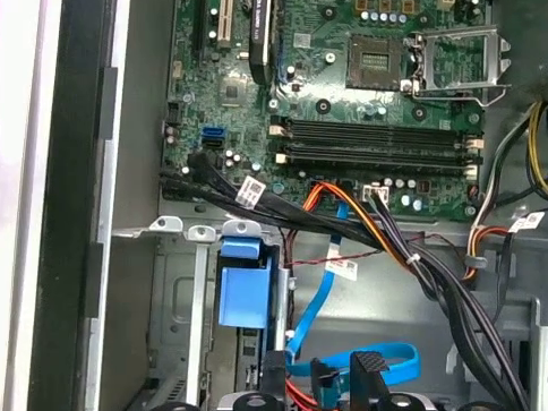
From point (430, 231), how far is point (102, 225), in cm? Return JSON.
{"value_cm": 25.0}
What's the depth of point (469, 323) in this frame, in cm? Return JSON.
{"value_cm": 25.0}
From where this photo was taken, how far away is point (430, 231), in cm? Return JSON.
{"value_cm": 34.9}
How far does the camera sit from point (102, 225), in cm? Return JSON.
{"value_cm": 19.5}
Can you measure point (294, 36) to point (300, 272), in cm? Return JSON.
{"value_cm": 18.5}
